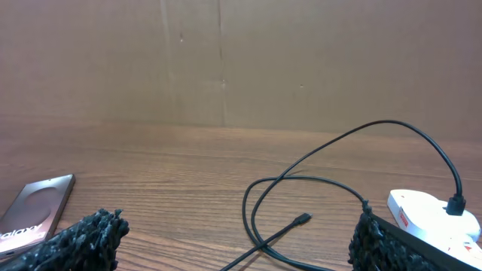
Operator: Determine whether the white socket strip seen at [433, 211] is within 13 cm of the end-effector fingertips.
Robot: no
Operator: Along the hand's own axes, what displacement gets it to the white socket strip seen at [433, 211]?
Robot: 22.6 cm right; 12.7 cm down; 14.9 cm forward
